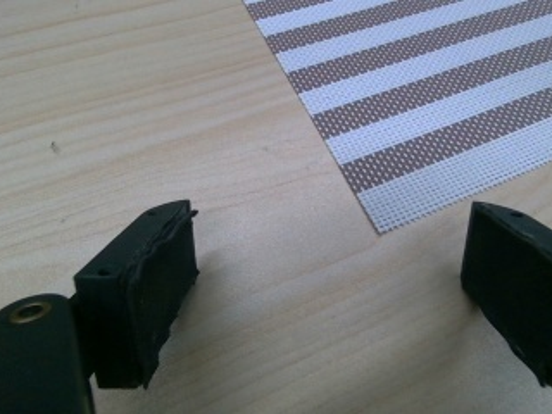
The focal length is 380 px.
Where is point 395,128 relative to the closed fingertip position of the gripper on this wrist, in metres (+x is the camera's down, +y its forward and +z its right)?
(-0.035, 0.015, 0.025)

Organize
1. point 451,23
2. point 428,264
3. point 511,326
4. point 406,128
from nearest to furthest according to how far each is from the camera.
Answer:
point 511,326
point 428,264
point 406,128
point 451,23

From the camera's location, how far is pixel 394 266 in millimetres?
105

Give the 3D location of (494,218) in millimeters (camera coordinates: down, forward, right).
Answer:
(2, 77, 46)

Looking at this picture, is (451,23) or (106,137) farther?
(451,23)

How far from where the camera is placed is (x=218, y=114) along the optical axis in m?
0.134

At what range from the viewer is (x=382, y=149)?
0.123 meters

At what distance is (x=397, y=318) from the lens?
98 mm

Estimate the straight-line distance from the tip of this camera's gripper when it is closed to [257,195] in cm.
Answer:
2.5

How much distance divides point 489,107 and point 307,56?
70 mm

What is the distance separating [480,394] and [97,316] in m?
0.088

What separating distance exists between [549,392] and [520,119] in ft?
0.290

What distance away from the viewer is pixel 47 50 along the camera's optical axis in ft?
0.503

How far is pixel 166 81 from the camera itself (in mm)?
142

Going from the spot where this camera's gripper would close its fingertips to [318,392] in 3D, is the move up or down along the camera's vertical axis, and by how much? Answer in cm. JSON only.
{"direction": "down", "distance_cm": 3.8}

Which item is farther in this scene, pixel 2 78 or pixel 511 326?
pixel 2 78

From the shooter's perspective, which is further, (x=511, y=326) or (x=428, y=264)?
(x=428, y=264)

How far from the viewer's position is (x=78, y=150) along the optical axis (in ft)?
0.424

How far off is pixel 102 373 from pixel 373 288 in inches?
2.66

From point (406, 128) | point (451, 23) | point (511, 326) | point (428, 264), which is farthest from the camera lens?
point (451, 23)

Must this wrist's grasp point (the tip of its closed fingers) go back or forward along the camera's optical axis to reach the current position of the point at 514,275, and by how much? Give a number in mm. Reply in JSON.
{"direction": "back", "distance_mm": 42}

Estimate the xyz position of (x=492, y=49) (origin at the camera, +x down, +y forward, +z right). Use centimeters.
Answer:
(-6.4, 14.5, 8.7)

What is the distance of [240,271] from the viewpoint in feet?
0.350

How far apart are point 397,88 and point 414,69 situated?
0.013 m

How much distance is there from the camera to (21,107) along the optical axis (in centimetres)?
13.9

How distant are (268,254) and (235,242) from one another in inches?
0.41

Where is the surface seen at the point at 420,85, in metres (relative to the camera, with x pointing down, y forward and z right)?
(-0.045, 0.136, 0.054)
